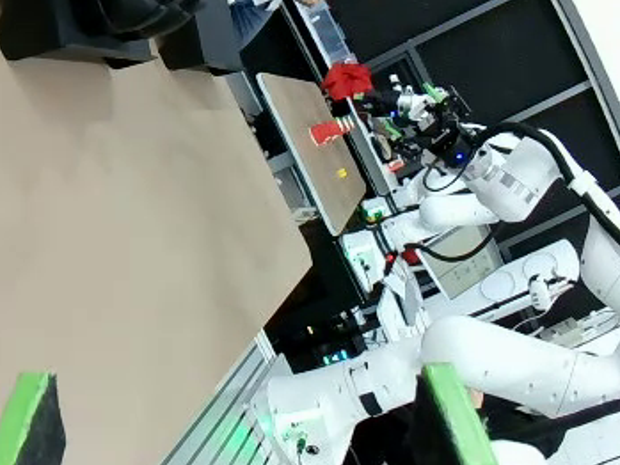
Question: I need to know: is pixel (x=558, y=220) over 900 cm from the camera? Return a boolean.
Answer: false

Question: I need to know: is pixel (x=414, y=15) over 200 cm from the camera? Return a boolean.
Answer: true

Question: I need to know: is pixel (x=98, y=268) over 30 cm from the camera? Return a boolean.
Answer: true

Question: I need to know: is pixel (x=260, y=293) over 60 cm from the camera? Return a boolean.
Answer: true

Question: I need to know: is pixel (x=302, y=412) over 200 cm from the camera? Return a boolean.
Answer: false

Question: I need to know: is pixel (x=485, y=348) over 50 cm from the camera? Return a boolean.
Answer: true

